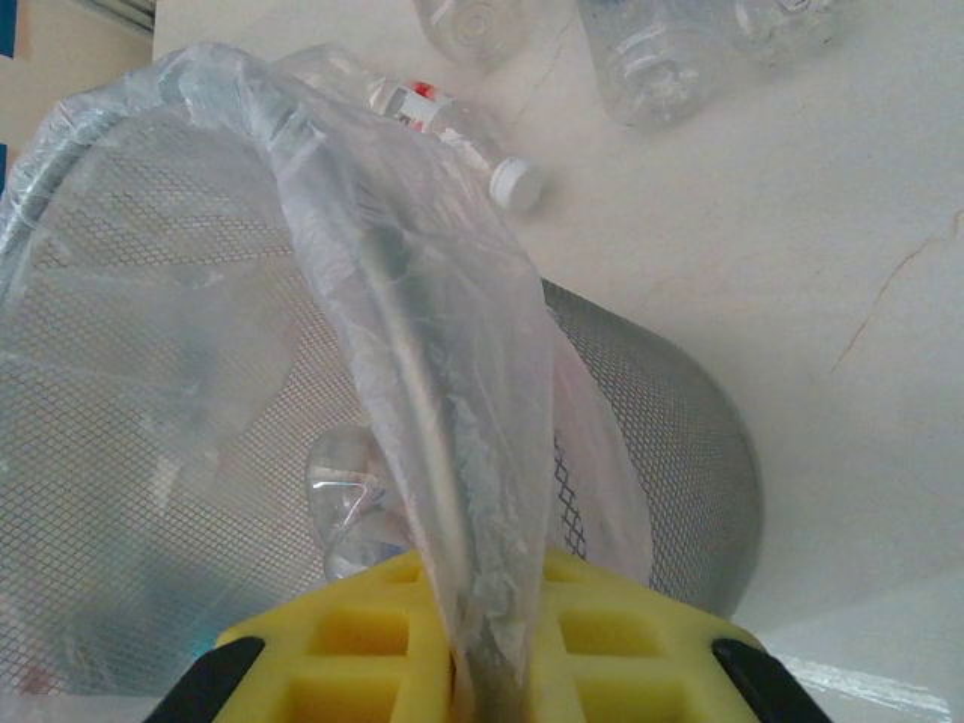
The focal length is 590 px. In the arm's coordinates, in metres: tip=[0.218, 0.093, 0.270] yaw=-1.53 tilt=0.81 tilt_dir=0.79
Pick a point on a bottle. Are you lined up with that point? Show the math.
Bottle: pixel (476, 33)
Spot straight below the gripper: (779, 466)
Offset right in the image: about -0.170 m
Offset up in the image: about 0.285 m
Image right, in the arm's axes = (cos(yaw), sin(yaw)) = (cos(-1.53), sin(-1.53)) = (0.041, -0.999)
Image up, in the arm's axes = (-sin(yaw), cos(yaw)) = (0.999, 0.041)
Move = offset right * image right + offset up * image up = -0.170 * (0.041, -0.999) + 0.285 * (0.999, 0.041) = (0.278, 0.182) m
Target = tip + move = (0.218, 0.093) + (0.278, 0.182) = (0.496, 0.275) m
Distance to move = sqrt(0.278^2 + 0.182^2) = 0.332 m
Lined up (within 0.02 m)? 0.332 >= 0.02, so no
